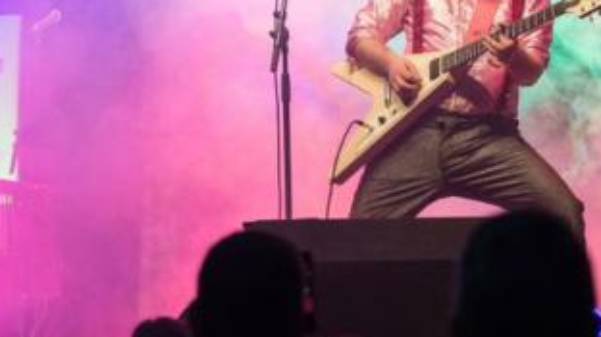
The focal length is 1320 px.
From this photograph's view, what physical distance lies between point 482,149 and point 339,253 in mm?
2206

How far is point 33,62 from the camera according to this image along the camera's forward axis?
32.3 feet

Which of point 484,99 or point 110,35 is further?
point 110,35

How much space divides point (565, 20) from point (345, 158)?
1.90 metres

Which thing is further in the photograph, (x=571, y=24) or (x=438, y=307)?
(x=571, y=24)

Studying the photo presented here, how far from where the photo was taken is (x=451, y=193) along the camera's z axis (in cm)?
776

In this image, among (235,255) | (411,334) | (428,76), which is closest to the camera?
(235,255)

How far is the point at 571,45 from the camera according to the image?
884 cm

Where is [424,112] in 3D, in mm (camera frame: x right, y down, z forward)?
(734, -330, 7785)

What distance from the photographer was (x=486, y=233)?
1811 millimetres

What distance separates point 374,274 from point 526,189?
212 centimetres

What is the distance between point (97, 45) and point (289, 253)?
734 centimetres

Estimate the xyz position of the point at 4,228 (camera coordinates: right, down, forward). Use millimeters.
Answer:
(-2002, 404, 8914)

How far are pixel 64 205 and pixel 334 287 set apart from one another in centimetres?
449

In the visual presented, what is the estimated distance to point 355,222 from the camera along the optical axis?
229 inches

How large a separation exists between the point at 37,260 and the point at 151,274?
857 mm

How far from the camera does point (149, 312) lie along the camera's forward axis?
376 inches

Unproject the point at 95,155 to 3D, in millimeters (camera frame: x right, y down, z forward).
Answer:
(-1520, -100, 9748)

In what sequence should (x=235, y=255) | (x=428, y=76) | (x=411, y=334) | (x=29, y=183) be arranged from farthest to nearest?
(x=29, y=183), (x=428, y=76), (x=411, y=334), (x=235, y=255)

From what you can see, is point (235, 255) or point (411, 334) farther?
point (411, 334)

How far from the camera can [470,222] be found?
5904 mm

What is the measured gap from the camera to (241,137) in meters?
9.44

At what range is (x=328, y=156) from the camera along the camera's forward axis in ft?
30.1
